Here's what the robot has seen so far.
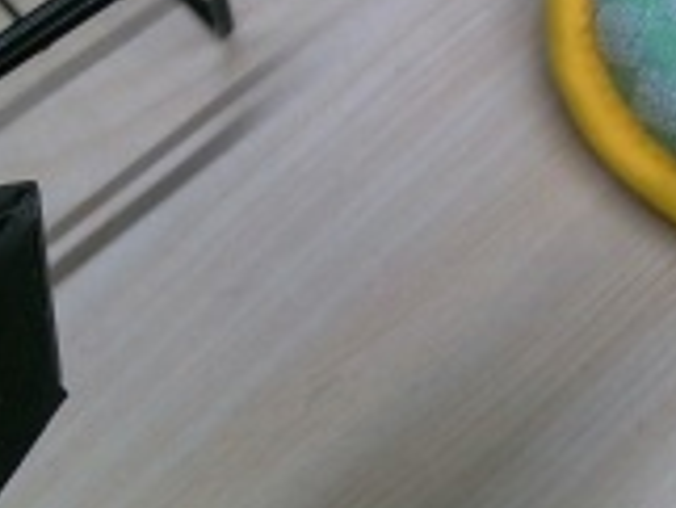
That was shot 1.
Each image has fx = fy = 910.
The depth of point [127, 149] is 19.9 cm.
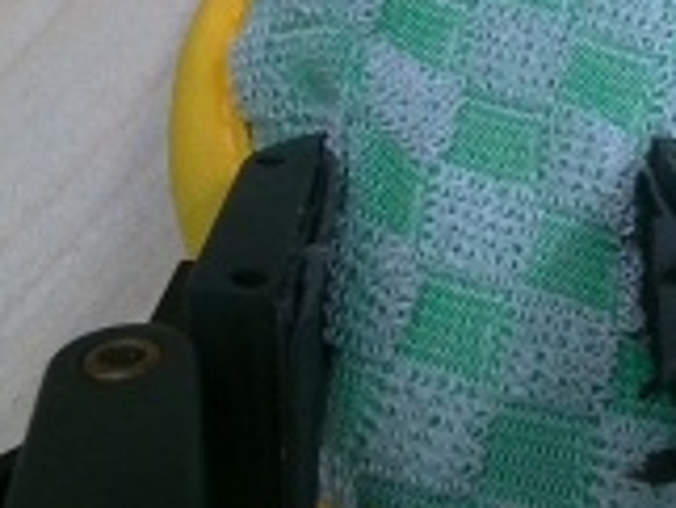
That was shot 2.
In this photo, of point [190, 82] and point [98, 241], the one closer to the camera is point [190, 82].
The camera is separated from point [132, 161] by 13.2 cm.
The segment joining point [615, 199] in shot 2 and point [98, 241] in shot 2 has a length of 7.4 cm.
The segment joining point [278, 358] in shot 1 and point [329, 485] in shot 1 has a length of 2.6 cm.
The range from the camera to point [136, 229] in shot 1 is 19.4 cm.
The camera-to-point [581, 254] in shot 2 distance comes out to 8.7 cm.
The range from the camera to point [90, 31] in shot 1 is 20.8 cm.
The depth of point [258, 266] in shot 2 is 7.1 cm.
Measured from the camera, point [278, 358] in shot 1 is 18.5 cm away.
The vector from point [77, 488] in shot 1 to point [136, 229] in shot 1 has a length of 5.2 cm.
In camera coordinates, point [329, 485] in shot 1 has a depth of 17.7 cm.
